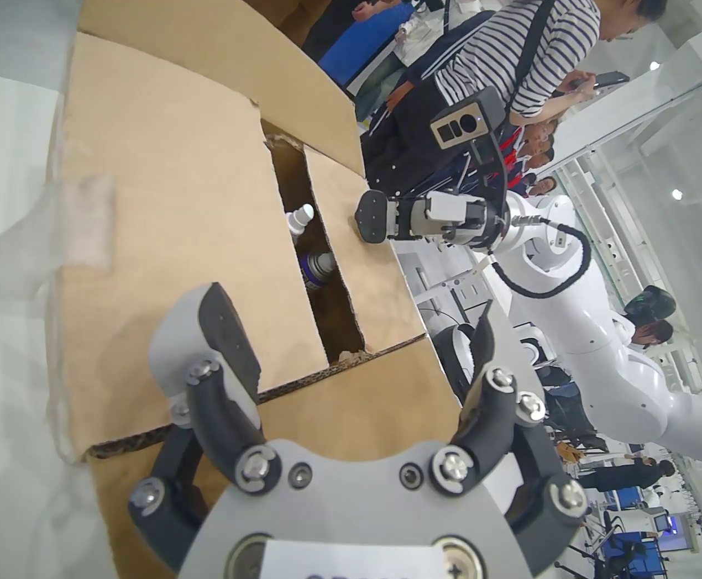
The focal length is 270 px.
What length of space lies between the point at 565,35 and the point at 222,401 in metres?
1.063

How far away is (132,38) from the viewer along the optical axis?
0.152 metres

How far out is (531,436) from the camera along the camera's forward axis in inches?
2.87

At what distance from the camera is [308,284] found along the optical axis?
31.5 centimetres

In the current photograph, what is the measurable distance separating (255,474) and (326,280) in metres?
0.266

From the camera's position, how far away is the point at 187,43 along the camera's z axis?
0.600 ft

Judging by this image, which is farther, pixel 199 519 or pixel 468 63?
pixel 468 63

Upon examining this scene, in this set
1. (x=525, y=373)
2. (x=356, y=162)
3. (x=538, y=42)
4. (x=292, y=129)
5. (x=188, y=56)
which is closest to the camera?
(x=525, y=373)

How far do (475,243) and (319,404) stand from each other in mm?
241

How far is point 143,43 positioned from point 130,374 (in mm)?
207

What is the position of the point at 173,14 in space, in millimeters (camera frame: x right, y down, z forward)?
(-131, -202, 176)

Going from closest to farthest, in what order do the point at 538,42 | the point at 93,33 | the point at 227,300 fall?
the point at 227,300 < the point at 93,33 < the point at 538,42

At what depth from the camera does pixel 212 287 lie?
100 mm

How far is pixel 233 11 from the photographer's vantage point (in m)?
0.222

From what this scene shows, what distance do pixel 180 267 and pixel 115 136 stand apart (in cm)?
7.7

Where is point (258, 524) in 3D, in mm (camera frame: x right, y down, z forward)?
(-18, 47, 50)

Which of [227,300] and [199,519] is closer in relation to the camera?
[199,519]

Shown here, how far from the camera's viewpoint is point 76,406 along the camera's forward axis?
86mm

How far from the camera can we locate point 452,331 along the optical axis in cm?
185.4

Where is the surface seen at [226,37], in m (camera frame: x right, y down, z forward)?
(-0.107, -0.216, 0.213)

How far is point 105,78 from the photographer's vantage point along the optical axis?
0.438 ft

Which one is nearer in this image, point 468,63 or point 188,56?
point 188,56

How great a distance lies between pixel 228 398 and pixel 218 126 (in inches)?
7.70
